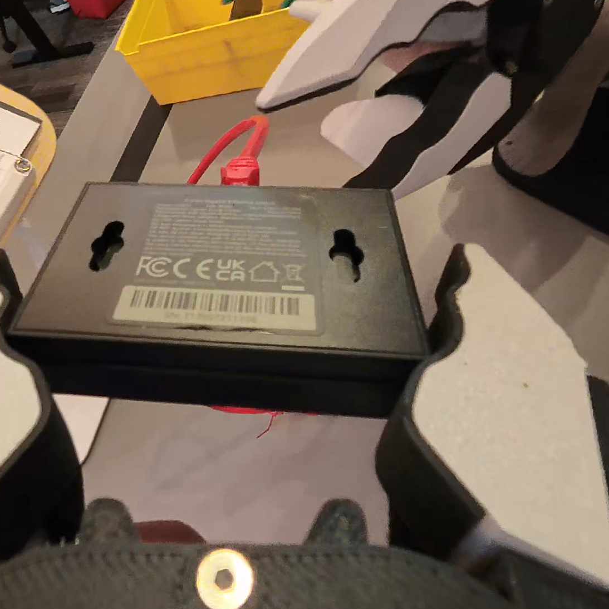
Determine whether the surface at (369, 155) is located at a distance greater than 18 in from the camera. True or false?
false
what is distance of the surface at (126, 36) to the camera
Measure in inches.
20.6 in
Which is closer: the surface at (364, 352), the surface at (168, 447)?
the surface at (364, 352)
The surface at (501, 488) or the surface at (539, 282): which one is nearer the camera?
the surface at (501, 488)
Estimate the true distance between the surface at (539, 282) and the surface at (364, 352). Measure in inches.
13.8 in
The surface at (501, 488) is how far from the surface at (126, 36), in inches?
25.3 in
i need the depth for the surface at (510, 418)
Measure in inches.
3.1 in
